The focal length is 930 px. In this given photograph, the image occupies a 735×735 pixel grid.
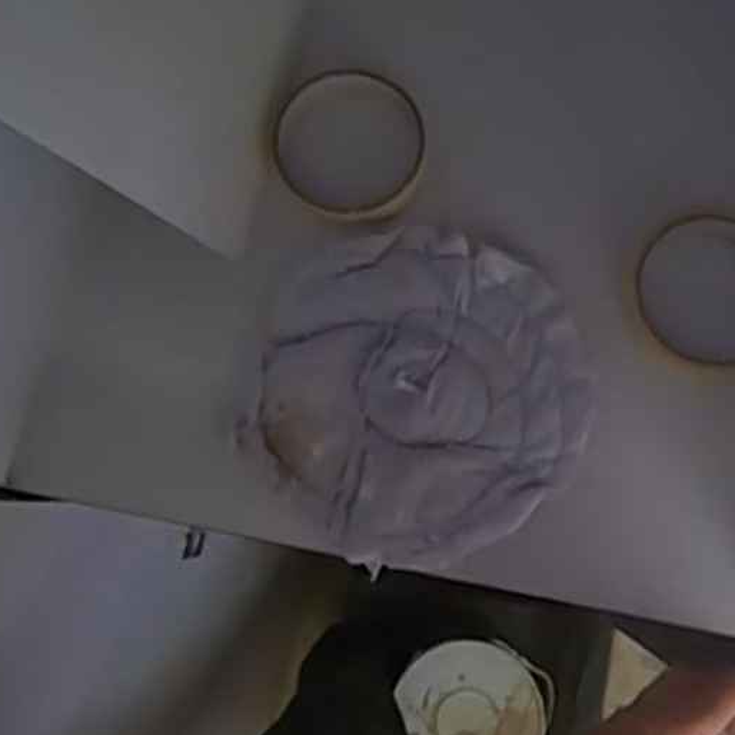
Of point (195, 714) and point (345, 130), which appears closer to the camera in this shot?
point (345, 130)

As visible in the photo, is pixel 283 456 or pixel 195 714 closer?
pixel 283 456

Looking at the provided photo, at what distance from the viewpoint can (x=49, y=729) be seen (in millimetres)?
648

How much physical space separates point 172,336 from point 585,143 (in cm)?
30.1

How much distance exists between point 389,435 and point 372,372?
3.5cm

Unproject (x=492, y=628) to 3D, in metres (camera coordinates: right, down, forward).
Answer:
(0.181, 0.364, 1.334)

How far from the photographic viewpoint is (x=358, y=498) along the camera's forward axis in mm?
488

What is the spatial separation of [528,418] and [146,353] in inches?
9.63

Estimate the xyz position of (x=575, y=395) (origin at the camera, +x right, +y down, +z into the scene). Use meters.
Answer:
(0.114, 0.014, 0.497)

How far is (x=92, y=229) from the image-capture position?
1.772ft

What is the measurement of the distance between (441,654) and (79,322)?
2.472 feet

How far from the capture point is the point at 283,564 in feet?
4.904

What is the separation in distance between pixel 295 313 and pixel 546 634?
3.240ft

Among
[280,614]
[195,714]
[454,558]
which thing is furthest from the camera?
[280,614]

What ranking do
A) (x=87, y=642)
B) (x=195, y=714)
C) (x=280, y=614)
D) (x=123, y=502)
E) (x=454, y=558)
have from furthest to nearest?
(x=280, y=614) > (x=195, y=714) > (x=87, y=642) > (x=123, y=502) > (x=454, y=558)

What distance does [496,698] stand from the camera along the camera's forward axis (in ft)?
3.696

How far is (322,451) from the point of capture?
0.498 metres

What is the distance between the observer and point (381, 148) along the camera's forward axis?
0.525 metres

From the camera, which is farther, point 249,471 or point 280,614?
point 280,614

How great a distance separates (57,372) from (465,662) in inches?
29.81

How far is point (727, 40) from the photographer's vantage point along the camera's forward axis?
22.63 inches

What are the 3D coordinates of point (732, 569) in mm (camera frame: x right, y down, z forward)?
(194, 106, 482)

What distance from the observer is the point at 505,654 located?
1148 millimetres
